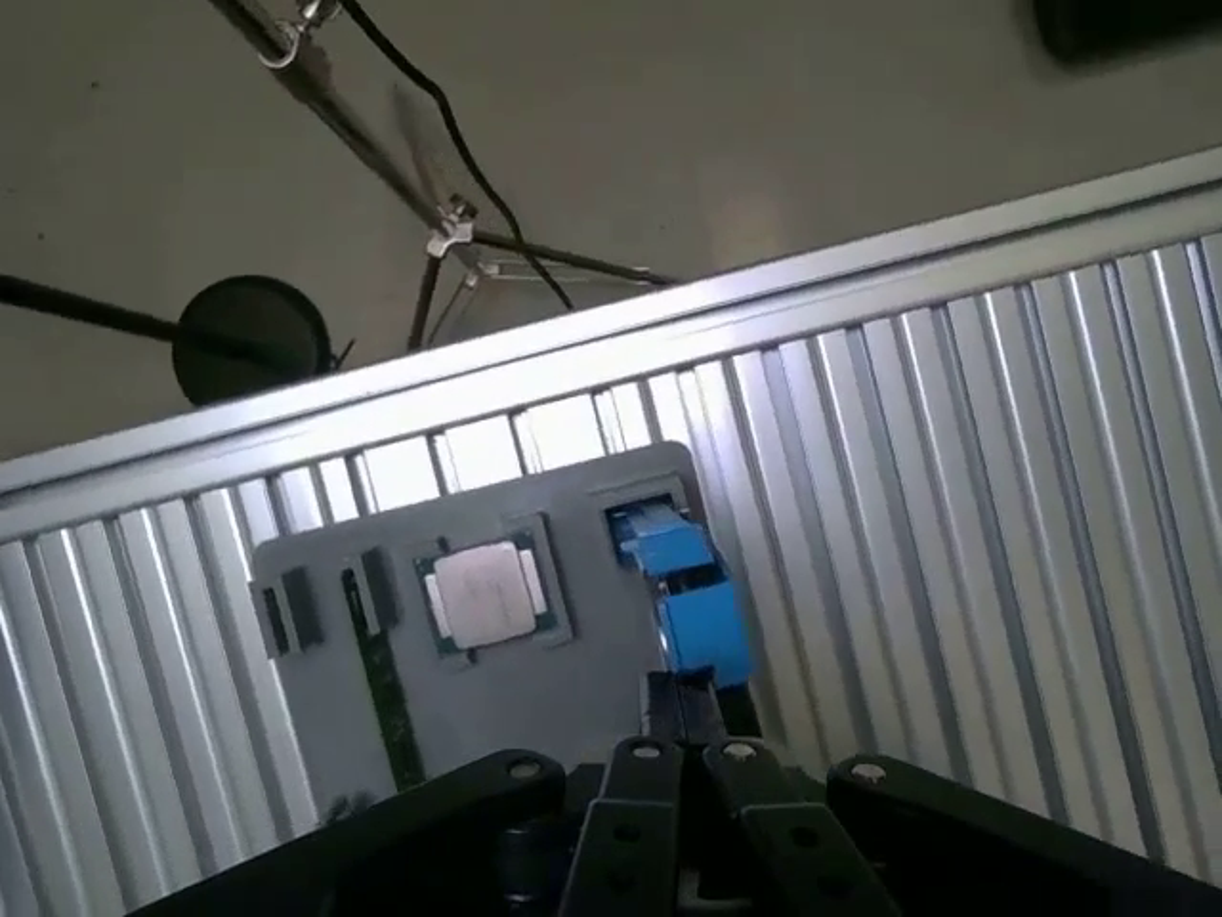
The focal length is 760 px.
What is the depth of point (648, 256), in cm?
116.1
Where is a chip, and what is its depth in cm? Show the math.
Position in the image: (485, 589)
Edges: (432, 613), (542, 581)
Span in the image = sqrt((542 - 432)**2 + (613 - 581)**2) = 115 px
True span ~ 5.0 cm
Depth = focal length * true span / span in the image = 760 * 5.0 / 115 = 33.0 cm
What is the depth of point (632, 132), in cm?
116.3
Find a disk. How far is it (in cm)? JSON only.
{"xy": [688, 604], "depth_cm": 19.1}
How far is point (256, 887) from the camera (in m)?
0.084
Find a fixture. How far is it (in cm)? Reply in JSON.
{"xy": [590, 488], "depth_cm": 34.1}
